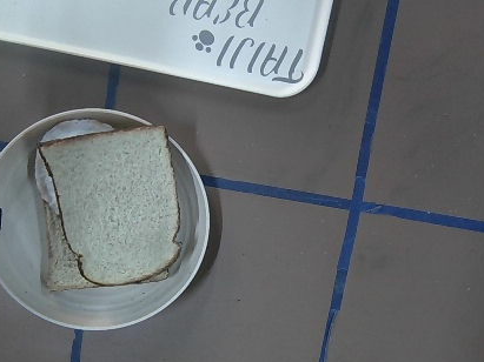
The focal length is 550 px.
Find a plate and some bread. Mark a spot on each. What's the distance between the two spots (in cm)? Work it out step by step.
Plate: at (15, 249), depth ≈ 52.5 cm
Bread: at (113, 223), depth ≈ 49.2 cm
Difference in the image plane ≈ 10.5 cm
Depth difference = 52.5 − 49.2 = 3.3 cm
Distance = √(difference in the image plane² + depth difference²) = √(10.5² + 3.3²) = 11.0 cm
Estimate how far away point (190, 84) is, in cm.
51.3
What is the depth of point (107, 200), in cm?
48.6
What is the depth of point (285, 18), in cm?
49.8
